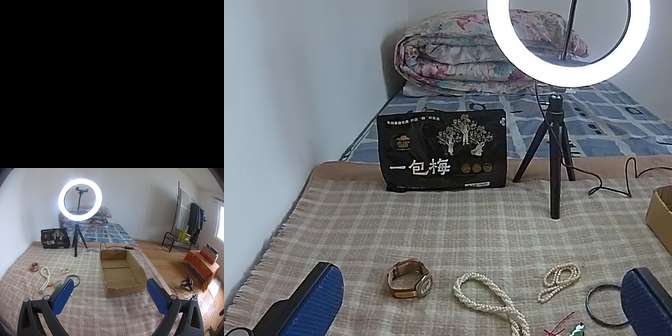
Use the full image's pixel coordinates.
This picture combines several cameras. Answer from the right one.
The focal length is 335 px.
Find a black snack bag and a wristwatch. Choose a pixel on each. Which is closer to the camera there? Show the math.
Black snack bag: pixel (442, 151), depth ≈ 60.9 cm
Wristwatch: pixel (410, 284), depth ≈ 42.0 cm
Comparison: 42.0 < 60.9
Closer to the camera: wristwatch
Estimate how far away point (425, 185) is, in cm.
62.3
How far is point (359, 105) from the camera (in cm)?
97.2
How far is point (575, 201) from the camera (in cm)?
59.1
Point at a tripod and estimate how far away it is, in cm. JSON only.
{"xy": [556, 134], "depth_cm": 55.7}
